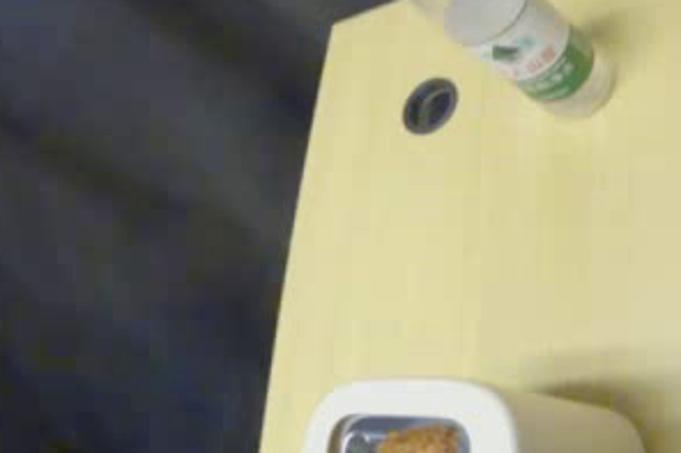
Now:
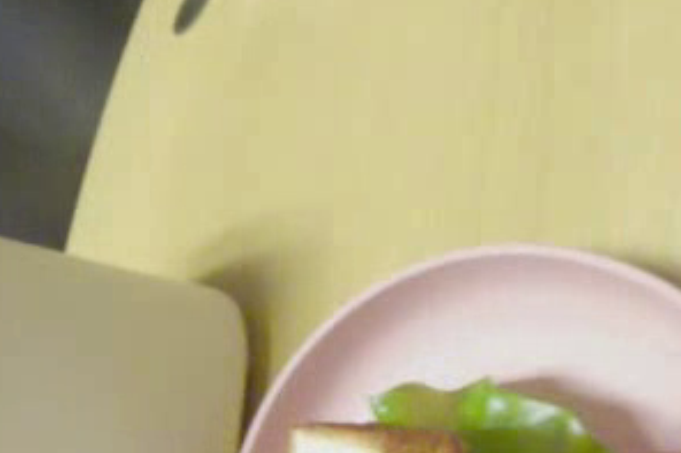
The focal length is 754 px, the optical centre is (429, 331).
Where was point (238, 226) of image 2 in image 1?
[596, 352]
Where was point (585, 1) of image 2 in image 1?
out of view
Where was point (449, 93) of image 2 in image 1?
out of view
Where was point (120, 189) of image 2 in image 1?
[380, 285]
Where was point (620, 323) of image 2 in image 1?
out of view
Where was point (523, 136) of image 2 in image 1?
out of view
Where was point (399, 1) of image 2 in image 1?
out of view
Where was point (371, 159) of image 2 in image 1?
out of view
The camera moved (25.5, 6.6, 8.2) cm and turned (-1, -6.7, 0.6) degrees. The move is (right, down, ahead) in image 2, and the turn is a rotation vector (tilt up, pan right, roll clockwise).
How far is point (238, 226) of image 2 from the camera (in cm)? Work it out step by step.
Match in image 1: (596, 352)
Lens distortion: too large to triangulate
Estimated depth ≈ 36.9 cm
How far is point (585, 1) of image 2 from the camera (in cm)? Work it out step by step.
Match in image 1: out of view, so can't triangulate
Estimated depth ≈ 24.2 cm
